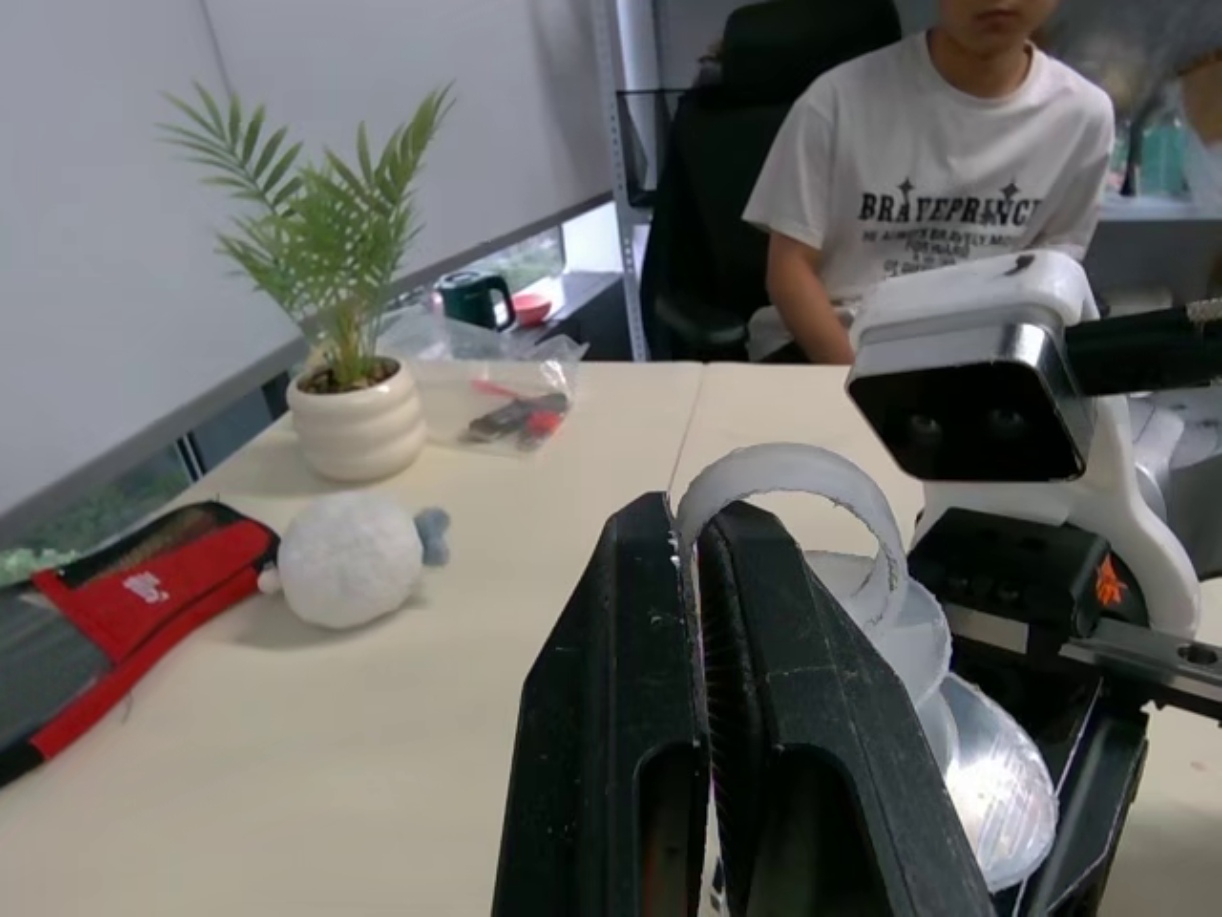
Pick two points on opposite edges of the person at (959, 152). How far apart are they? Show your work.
Real size ≈ 49.2 cm
Edge pixels: (770, 238), (1101, 89)
Size in the image = √((1101 - 770)² + (238 - 89)²) = 363 px
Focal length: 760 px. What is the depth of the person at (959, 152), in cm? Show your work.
Depth = focal length × real size / size in the image = 760 × 49.2 / 363 = 103.0 cm
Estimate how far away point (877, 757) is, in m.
0.060
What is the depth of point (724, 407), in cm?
65.2
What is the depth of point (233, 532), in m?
0.482
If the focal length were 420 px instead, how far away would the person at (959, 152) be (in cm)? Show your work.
Depth = focal length × real size / size in the image = 420 × 49.2 / 363 = 56.9 cm
